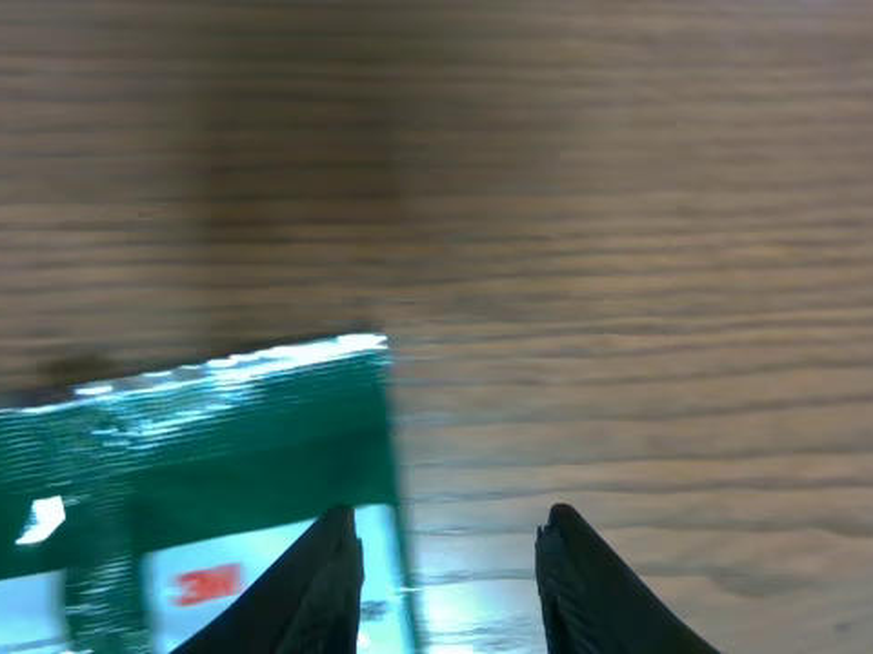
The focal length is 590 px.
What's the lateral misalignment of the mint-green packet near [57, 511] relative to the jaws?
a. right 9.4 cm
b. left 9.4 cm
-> b
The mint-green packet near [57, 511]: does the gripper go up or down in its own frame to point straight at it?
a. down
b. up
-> a
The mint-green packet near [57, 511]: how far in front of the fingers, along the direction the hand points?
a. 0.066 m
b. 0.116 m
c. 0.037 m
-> c
